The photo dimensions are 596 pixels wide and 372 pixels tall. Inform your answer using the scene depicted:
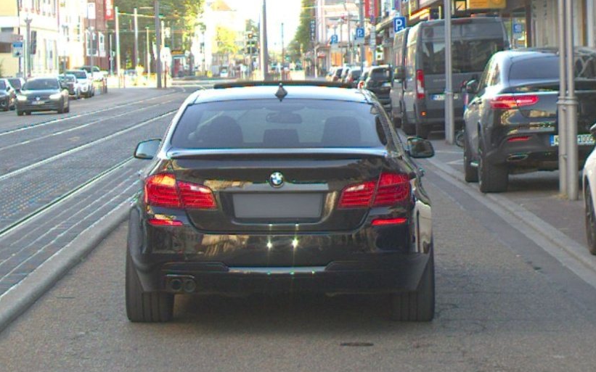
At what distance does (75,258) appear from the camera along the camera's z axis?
19154 mm

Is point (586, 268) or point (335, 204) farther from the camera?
point (586, 268)

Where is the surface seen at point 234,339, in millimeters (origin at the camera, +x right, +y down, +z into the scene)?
(-369, 882, 14373)

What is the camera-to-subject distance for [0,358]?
1343cm

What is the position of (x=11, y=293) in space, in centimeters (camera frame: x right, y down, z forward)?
(-190, 71, 1654)

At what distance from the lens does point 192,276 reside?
1398 centimetres

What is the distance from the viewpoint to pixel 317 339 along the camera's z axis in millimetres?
14397

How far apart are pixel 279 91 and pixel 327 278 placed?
1.95 m

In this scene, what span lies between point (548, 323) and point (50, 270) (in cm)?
466

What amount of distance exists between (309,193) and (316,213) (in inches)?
6.2

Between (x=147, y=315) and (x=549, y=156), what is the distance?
14847mm

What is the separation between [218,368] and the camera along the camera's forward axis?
511 inches

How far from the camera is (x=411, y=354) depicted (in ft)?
45.4

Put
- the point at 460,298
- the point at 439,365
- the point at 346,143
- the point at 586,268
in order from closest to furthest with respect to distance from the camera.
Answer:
the point at 439,365, the point at 346,143, the point at 460,298, the point at 586,268

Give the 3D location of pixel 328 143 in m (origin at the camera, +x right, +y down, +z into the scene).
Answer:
(0.17, -0.24, 13.99)

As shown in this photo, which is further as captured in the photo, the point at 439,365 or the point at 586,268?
the point at 586,268

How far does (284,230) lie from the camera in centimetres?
1399

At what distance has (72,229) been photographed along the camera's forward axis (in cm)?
2289

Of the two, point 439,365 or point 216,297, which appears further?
point 216,297

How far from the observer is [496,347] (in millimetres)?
14047

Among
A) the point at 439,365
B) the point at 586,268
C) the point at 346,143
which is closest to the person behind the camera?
the point at 439,365

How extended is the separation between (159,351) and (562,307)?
345 centimetres

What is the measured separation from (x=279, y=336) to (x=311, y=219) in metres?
0.97
